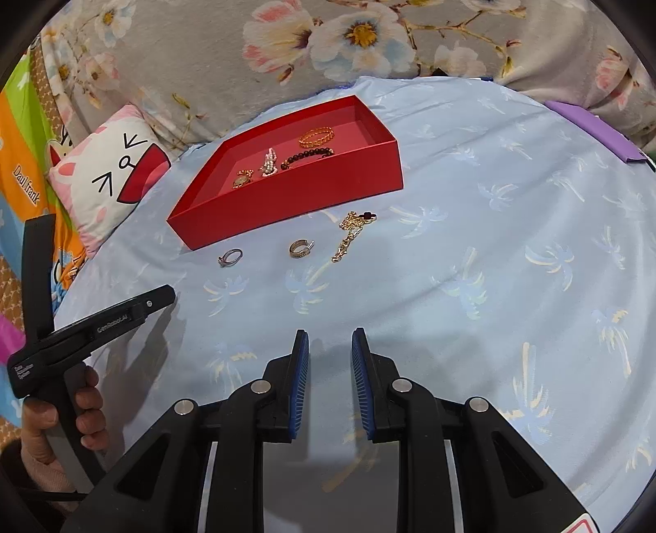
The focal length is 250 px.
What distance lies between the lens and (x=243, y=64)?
407mm

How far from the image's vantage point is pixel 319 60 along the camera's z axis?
408mm

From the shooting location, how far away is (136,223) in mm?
419

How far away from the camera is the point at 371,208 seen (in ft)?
0.705

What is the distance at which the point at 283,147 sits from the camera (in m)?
0.376

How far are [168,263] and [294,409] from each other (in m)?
0.272

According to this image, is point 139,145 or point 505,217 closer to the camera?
point 505,217

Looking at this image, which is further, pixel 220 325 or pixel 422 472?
pixel 220 325

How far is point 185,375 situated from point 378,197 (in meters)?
0.220

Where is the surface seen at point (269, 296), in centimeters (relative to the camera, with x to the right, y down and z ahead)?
(-4.4, 1.5, 18.3)

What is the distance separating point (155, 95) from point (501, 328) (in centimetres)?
83.5

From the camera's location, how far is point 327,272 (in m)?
0.182

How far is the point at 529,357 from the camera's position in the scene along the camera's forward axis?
101mm

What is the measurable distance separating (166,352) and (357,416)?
0.166 m

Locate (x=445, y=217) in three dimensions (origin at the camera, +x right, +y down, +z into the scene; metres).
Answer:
(0.092, -0.046, 0.183)

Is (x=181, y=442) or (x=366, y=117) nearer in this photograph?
(x=181, y=442)

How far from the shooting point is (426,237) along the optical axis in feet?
0.579

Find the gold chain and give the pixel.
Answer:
(350,236)
